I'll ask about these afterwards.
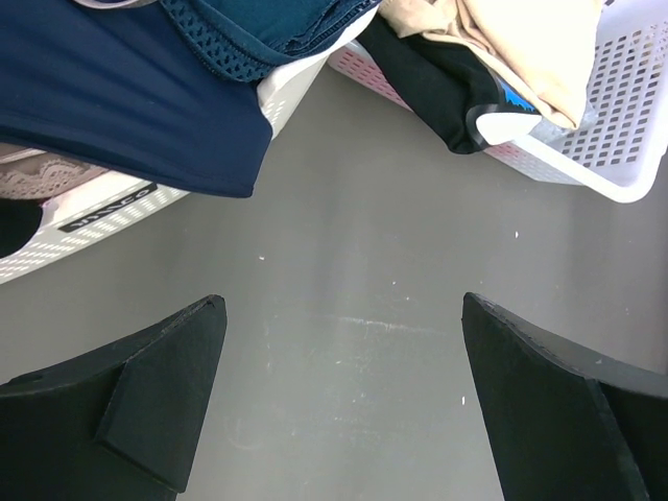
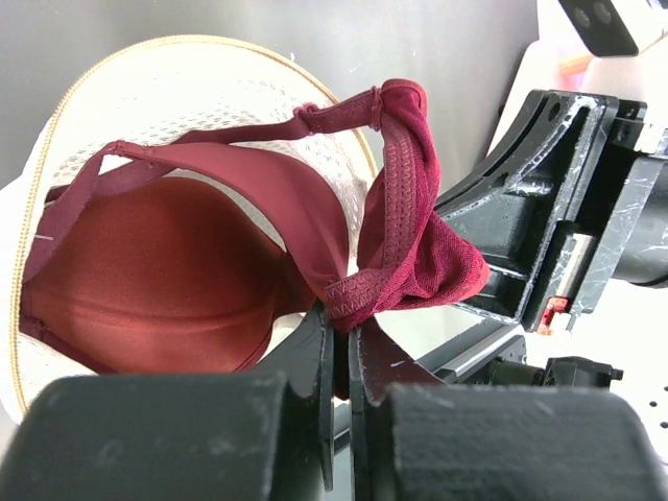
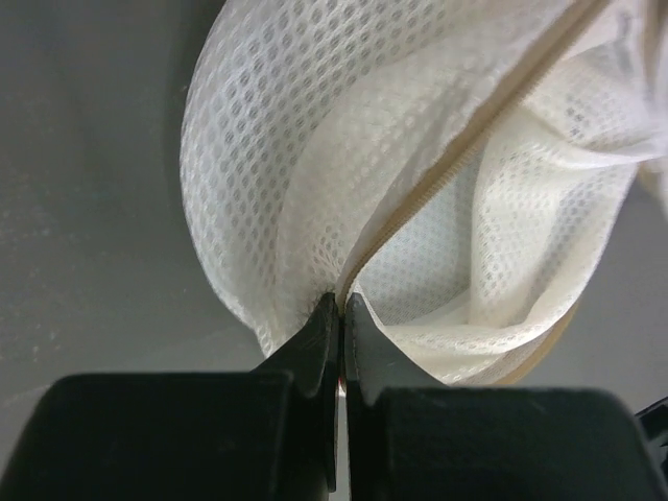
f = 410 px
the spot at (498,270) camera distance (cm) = 17.9
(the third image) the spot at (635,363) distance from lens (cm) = 28.2
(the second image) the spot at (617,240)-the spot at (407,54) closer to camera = spot at (617,240)
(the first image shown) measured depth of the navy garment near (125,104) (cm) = 14.5
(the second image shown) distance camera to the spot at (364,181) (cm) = 17.3
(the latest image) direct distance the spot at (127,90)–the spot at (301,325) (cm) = 9.3
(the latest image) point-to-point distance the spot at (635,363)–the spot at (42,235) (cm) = 34.8
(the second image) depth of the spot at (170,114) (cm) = 15.3
